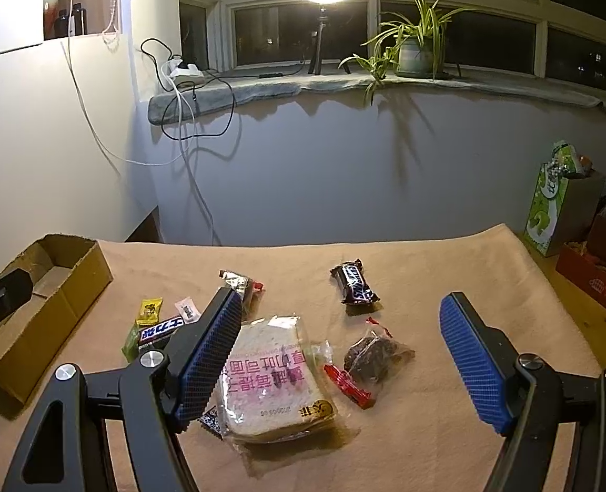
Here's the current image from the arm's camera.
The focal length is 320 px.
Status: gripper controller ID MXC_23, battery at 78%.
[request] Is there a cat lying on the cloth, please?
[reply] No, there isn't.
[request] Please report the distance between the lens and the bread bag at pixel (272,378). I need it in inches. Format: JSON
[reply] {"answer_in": 9.5}
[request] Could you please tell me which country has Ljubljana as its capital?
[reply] Slovenia.
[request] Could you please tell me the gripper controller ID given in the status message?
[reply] The gripper controller ID is MXC_23.
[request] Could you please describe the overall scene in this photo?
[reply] A gripper with two blue-padded fingers is held over a surface covered with a peach-coloured cloth, where a packaged loaf and several wrapped snacks are lying. An open cardboard box sits on the left. Behind the surface, a windowsill holds a potted plant, a lit lamp and some tangled cables.
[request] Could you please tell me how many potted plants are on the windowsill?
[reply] There is one potted plant on the windowsill.
